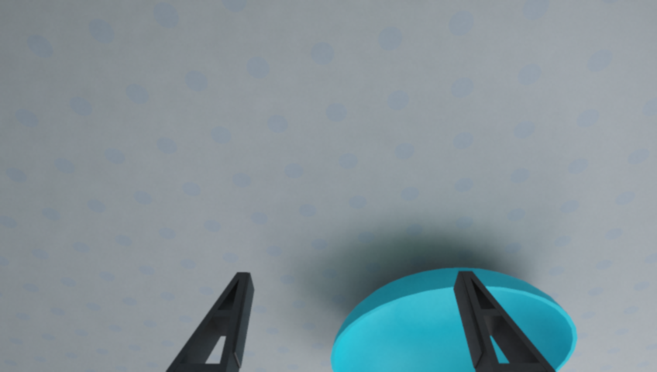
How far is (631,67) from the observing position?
0.212 meters

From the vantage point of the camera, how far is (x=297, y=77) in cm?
21.7

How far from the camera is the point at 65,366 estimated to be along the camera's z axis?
41.8cm

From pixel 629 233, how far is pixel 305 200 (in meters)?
0.233

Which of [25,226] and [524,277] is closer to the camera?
[25,226]

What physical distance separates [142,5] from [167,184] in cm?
11.2

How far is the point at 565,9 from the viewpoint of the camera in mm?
194

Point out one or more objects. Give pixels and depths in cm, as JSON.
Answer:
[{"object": "bowl", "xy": [438, 326], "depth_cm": 36.1}]

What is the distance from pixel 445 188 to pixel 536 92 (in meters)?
0.078

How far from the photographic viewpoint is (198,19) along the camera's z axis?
0.649 feet

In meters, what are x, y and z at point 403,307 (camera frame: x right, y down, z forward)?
(0.063, 0.102, 0.343)

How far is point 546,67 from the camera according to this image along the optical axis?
213 millimetres

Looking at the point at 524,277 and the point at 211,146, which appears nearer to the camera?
the point at 211,146

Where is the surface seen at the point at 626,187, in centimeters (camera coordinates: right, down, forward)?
(19.4, 0.1, 26.4)

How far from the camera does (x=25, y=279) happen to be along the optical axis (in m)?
0.327

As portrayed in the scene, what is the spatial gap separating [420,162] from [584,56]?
0.330 ft

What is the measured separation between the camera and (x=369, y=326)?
35.2 centimetres

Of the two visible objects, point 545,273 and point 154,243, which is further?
point 545,273
